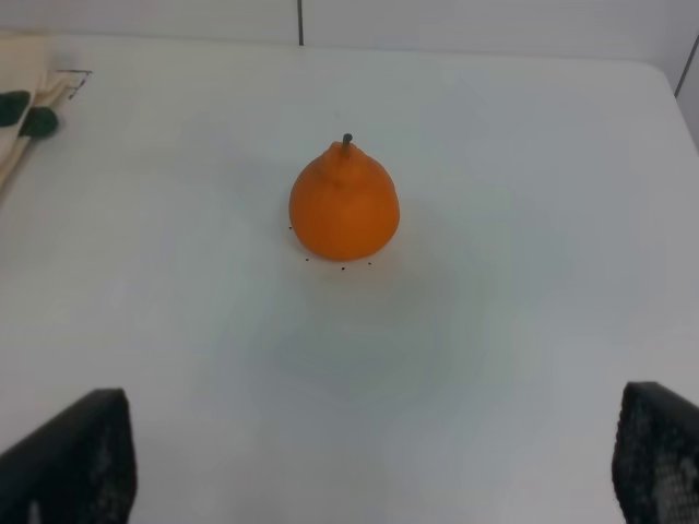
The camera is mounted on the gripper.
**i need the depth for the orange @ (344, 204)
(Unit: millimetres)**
442 millimetres

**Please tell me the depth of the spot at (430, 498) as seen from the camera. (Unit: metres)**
0.361 metres

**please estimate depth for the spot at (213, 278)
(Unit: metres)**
0.469 metres

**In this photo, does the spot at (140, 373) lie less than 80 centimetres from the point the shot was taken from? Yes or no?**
Yes

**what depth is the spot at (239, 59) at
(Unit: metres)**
0.667 metres

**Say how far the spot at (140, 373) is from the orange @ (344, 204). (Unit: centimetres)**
16.8 centimetres

